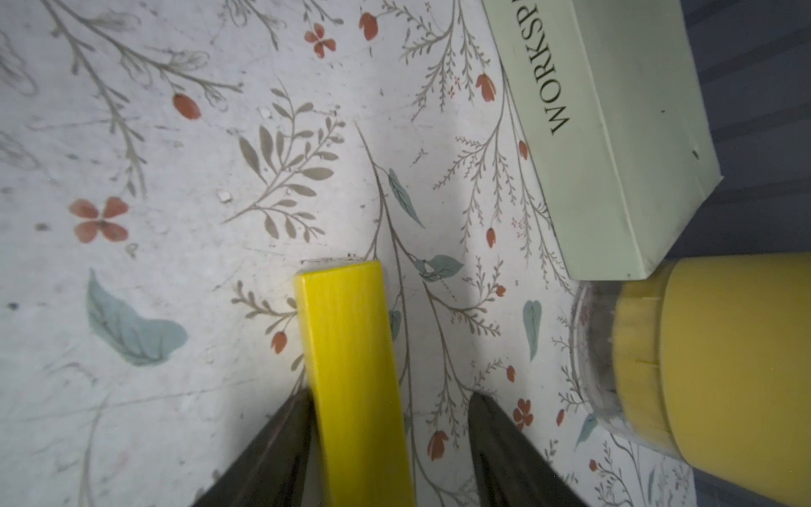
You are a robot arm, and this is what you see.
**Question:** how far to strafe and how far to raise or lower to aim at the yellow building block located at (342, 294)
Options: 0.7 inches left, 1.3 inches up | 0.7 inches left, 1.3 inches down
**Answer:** 0.7 inches left, 1.3 inches up

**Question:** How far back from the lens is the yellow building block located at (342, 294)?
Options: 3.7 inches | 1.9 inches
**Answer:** 3.7 inches

